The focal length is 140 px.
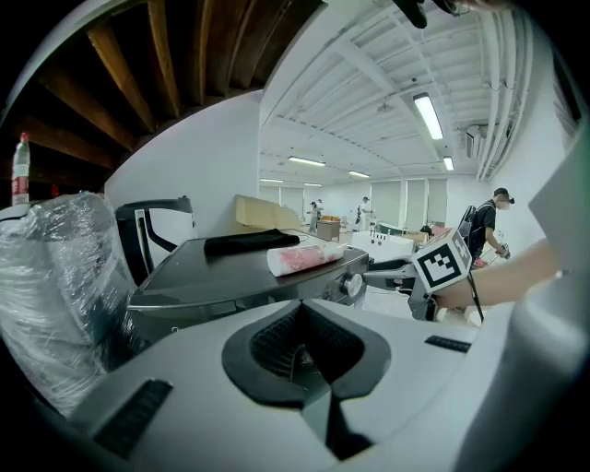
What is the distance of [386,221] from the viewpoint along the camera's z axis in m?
5.025

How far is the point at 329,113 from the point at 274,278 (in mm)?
2761

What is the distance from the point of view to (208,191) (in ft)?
4.305

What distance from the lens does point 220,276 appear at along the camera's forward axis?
0.273m

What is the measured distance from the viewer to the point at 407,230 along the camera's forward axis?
4160 millimetres

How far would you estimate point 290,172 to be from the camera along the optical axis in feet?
16.591

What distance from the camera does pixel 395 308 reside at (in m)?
1.541

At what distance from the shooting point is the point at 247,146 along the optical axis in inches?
56.01

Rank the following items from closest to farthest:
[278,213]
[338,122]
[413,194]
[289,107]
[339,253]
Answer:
[339,253]
[278,213]
[289,107]
[338,122]
[413,194]

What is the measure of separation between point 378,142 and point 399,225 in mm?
3367

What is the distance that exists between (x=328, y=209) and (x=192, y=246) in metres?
5.578

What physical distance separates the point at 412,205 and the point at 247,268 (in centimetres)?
611.7

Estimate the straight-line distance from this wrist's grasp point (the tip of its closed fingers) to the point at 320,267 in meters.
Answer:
0.206

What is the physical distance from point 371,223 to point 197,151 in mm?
5758

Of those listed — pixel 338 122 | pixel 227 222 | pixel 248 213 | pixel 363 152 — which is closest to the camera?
pixel 248 213

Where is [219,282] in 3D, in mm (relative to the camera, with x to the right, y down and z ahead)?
(-150, 96, 247)

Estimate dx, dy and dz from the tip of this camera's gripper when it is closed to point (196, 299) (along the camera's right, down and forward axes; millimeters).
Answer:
(-172, 55, 79)

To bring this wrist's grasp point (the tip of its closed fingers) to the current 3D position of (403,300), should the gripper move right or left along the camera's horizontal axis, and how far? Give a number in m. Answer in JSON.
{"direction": "right", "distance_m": 1.597}

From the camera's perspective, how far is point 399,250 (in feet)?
8.872

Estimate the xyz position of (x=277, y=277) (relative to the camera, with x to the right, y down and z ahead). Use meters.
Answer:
(-0.036, 0.089, 0.271)

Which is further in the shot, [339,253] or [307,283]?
[339,253]

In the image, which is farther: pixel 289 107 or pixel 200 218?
pixel 289 107

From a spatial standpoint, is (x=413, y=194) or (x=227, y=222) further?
(x=413, y=194)

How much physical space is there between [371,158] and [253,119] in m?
3.617

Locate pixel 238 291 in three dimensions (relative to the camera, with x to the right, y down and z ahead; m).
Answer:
(-0.100, 0.100, 0.221)

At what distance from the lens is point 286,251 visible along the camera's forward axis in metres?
0.278

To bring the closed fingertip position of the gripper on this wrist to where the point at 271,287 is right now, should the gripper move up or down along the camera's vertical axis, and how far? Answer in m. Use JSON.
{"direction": "down", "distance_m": 0.042}
